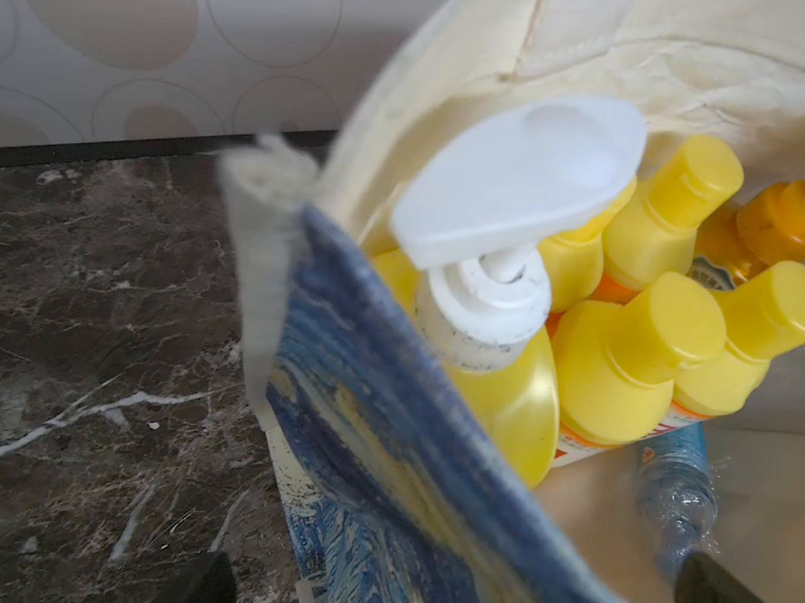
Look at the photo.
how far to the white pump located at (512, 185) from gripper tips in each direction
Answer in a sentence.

0.4 inches right, 2.9 inches up and 0.5 inches forward to get there.

